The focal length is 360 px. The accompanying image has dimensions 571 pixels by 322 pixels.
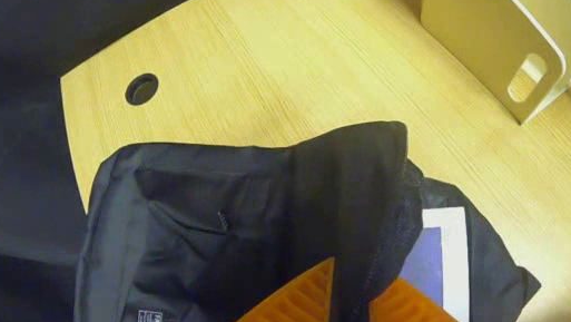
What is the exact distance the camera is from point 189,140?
0.434 m

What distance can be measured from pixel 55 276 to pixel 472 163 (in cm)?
77.4

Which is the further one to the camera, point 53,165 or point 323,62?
point 53,165

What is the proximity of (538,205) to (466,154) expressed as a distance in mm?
111

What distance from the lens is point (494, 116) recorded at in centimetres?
37.3

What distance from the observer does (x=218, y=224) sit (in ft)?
1.104

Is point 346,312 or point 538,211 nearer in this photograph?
point 346,312

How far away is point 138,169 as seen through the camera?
0.354 metres

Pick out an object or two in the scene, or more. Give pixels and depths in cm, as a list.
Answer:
- black schoolbag [230, 220]: 33.9 cm

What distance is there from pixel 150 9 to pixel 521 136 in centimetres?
58.9

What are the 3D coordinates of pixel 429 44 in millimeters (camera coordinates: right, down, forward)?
(192, -178, 427)

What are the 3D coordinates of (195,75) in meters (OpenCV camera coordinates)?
(-0.129, -0.132, 0.473)

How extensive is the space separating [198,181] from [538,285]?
1.237 ft

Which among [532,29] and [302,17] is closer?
[532,29]

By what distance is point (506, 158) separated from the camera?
1.152 feet

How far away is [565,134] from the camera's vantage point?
0.343 meters

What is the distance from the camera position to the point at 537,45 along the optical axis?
0.859ft

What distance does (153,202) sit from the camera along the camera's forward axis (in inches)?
13.46
